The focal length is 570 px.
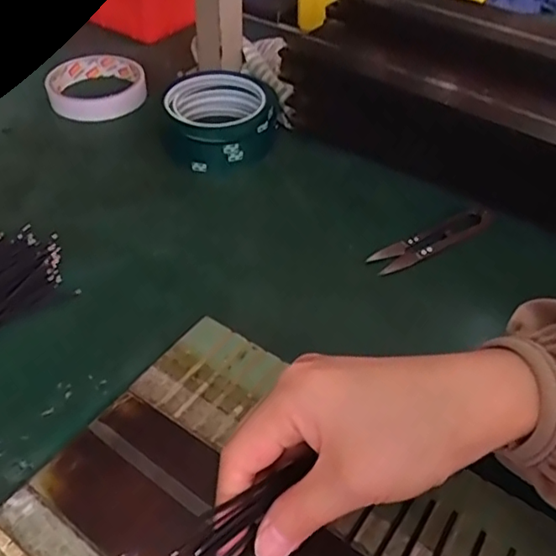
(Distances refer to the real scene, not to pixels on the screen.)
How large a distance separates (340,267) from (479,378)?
0.170 meters

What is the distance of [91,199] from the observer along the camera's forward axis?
1.410 feet

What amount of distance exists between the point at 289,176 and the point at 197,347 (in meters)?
0.179

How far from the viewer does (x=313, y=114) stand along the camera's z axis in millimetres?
464

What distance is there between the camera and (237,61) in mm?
514

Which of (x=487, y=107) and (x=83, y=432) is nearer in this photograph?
(x=83, y=432)

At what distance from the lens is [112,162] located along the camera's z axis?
1.537ft

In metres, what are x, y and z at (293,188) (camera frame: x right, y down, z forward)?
(0.012, -0.069, 0.443)

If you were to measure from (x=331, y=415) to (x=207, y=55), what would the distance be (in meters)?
0.388

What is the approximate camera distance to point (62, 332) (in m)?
0.346

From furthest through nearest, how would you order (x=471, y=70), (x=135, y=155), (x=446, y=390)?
(x=135, y=155)
(x=471, y=70)
(x=446, y=390)

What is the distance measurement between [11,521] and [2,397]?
7.4 centimetres

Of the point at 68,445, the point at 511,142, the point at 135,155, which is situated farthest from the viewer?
the point at 135,155

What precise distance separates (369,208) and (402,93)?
0.271 feet

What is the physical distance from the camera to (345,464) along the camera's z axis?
21.8 cm

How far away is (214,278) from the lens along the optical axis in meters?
0.381

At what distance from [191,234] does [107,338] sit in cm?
10.3

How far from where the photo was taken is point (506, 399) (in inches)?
8.68

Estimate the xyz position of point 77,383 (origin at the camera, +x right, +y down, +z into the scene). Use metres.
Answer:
(-0.112, 0.059, 0.322)

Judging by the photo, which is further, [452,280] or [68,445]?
[452,280]

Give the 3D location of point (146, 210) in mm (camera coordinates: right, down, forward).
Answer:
(-97, -50, 424)

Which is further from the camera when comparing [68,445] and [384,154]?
[384,154]

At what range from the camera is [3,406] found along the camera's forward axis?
1.018 ft
